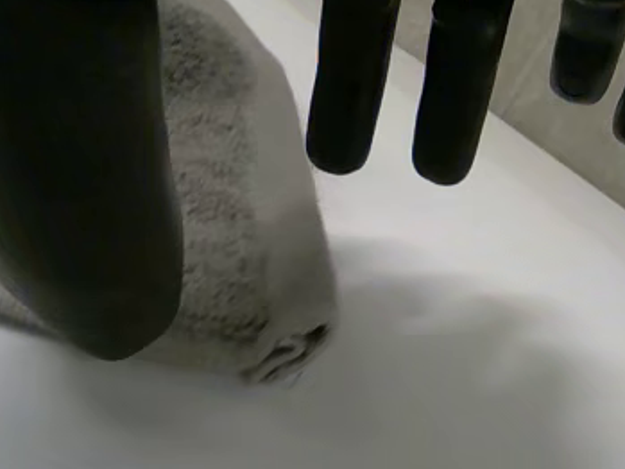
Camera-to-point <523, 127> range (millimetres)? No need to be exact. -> Approximately 585 millimeters.
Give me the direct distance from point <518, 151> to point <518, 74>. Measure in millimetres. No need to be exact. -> Approximately 116 millimeters.
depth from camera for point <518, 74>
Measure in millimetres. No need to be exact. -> Approximately 594 millimeters.
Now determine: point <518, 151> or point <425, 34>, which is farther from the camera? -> Point <425, 34>.
